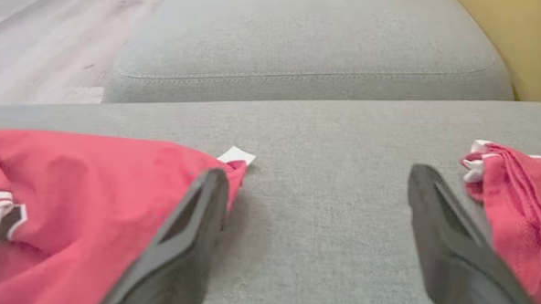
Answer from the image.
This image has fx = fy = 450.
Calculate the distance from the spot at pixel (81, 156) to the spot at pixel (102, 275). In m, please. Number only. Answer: 0.084
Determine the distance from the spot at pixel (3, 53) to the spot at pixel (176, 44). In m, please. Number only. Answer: 1.274
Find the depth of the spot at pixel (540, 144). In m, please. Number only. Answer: 0.336
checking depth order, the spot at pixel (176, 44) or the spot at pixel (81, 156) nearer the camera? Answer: spot at pixel (81, 156)
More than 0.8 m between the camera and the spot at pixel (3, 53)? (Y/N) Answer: Y.
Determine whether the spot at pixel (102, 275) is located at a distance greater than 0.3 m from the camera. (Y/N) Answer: N.
